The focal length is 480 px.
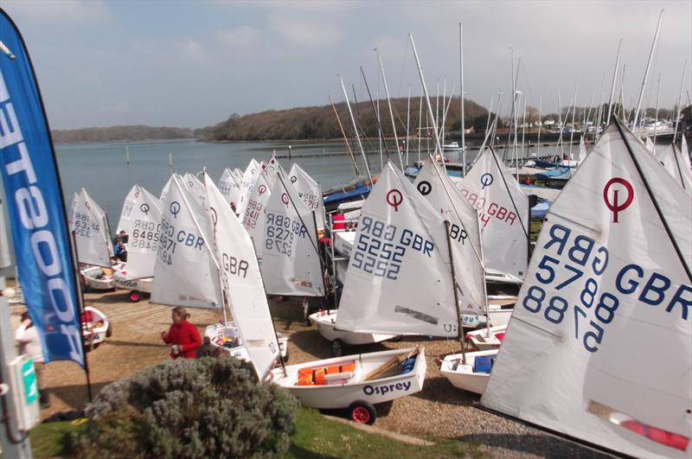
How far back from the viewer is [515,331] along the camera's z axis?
5238 millimetres

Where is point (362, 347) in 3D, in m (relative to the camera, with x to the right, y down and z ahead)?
(0.42, 2.94, 11.86)

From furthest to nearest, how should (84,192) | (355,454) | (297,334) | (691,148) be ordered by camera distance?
1. (691,148)
2. (84,192)
3. (297,334)
4. (355,454)

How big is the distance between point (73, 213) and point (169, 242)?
8981 mm

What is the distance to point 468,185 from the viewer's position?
1414cm

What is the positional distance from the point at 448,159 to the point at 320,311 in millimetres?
69019

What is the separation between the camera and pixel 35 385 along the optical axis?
12.5 feet

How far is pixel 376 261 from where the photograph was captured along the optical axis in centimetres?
935

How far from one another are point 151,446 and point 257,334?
291 centimetres

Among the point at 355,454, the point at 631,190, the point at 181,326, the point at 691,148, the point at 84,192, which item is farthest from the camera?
the point at 691,148

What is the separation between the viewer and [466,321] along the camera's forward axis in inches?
470

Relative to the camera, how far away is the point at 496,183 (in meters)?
13.7

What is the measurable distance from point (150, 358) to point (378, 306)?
5.66 metres

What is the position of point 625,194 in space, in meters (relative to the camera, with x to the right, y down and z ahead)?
(2.61, -0.33, 4.46)

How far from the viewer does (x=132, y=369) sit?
34.7 feet

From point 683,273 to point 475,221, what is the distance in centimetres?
648

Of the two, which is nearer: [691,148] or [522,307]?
[522,307]

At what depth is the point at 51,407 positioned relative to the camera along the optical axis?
29.0 ft

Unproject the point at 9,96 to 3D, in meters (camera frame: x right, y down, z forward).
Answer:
(-3.08, -1.22, 4.38)

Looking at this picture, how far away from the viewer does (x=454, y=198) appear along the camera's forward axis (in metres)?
11.4

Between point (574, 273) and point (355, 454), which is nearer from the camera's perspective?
point (574, 273)

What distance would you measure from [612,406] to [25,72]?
6.53 metres

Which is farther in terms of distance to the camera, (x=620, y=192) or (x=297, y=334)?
(x=297, y=334)
